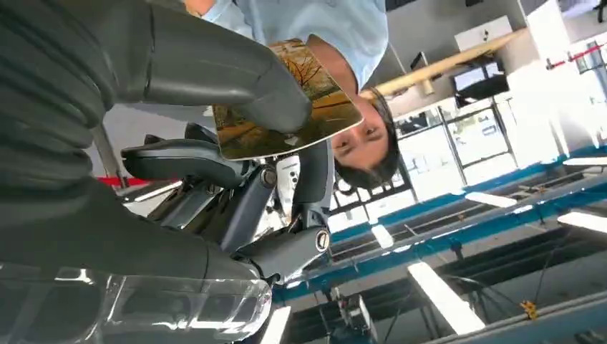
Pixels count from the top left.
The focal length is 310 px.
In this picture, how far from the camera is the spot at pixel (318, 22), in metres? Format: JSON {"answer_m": 0.799}
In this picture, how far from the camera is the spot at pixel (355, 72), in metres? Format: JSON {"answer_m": 0.837}
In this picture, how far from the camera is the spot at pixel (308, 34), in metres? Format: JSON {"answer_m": 0.806}
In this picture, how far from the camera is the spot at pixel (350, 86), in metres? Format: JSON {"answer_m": 0.842}
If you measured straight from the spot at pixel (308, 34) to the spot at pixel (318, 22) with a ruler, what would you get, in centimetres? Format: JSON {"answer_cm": 3.8}
